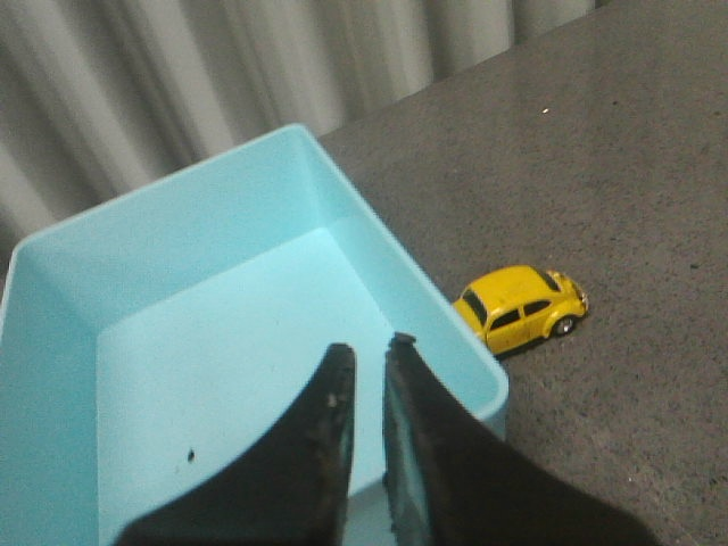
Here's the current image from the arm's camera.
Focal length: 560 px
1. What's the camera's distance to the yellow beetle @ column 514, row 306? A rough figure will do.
about 14 in
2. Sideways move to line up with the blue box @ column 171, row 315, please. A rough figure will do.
6 in to the left
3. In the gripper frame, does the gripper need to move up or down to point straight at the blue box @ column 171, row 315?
down
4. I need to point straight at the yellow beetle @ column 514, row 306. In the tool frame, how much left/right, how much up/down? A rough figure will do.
4 in to the right, then 3 in down
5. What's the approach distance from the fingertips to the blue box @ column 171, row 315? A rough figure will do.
about 13 in
